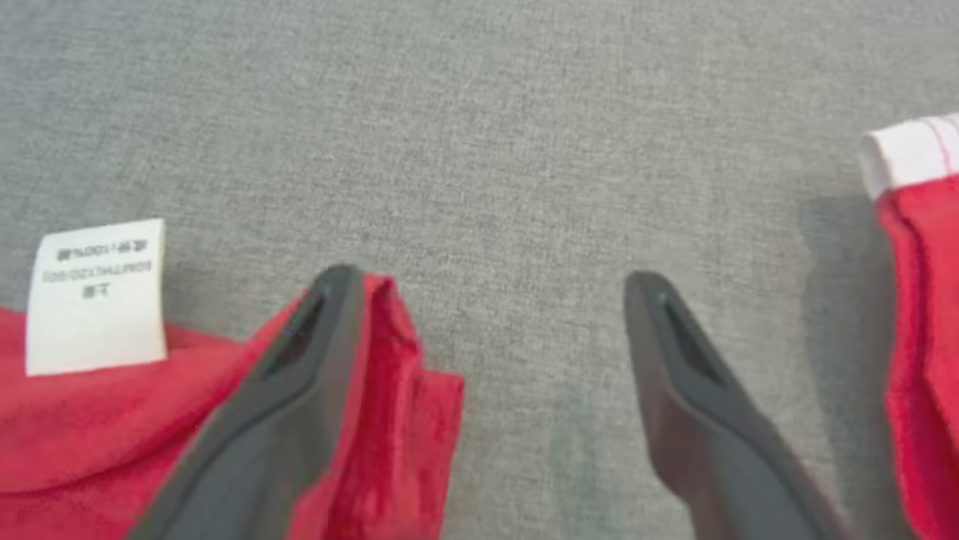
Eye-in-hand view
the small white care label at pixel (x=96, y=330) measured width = 2.6 centimetres
